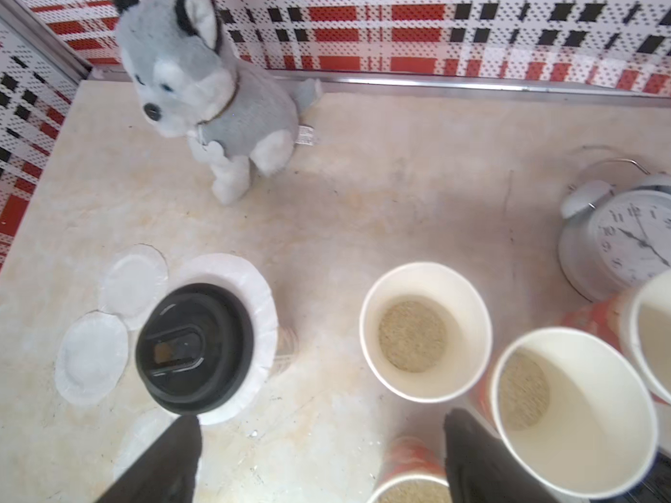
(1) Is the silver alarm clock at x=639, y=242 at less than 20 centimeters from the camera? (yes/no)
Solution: No.
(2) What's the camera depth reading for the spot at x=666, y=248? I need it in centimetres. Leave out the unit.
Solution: 33.1
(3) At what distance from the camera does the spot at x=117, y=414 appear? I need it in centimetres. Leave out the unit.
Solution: 41.3
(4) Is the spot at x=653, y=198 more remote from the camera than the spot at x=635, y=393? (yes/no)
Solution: Yes.
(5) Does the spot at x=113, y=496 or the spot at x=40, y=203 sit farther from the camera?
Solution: spot at x=40, y=203
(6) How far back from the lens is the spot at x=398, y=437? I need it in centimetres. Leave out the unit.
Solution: 36.1
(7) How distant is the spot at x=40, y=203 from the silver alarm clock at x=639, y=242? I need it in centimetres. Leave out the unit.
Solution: 83.6
